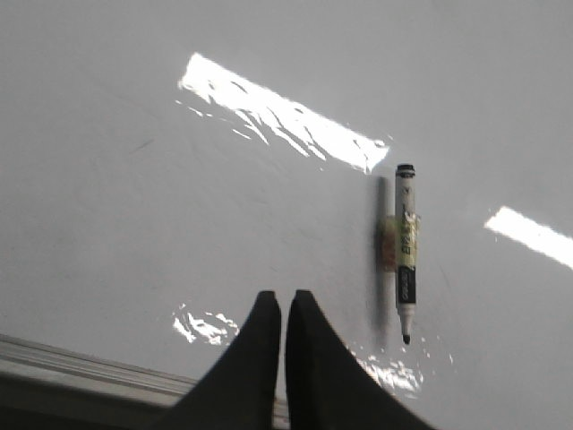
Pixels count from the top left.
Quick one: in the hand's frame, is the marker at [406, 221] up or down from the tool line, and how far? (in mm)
down: 63 mm

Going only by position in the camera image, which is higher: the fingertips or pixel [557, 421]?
the fingertips

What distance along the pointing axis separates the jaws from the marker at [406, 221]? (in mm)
208 mm

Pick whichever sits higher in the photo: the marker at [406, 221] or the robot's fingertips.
the marker at [406, 221]

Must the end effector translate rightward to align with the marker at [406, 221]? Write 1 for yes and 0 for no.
1

